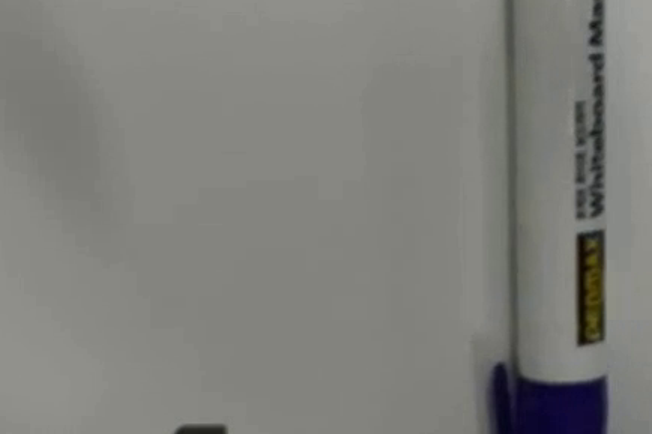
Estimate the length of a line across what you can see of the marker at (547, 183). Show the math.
Physical size ≈ 1.6 cm
Edges: (513, 183), (606, 183)
Size in the image = 606 - 513 = 93 px
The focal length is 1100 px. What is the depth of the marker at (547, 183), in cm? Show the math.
Depth = focal length * physical size / size in the image = 1100 * 1.6 / 93 = 18.9 cm
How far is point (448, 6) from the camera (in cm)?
19.1
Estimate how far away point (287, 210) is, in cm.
19.9
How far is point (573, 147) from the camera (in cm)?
18.4
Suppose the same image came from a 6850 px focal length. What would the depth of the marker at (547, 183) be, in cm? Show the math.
Depth = focal length * physical size / size in the image = 6850 * 1.6 / 93 = 117.8 cm
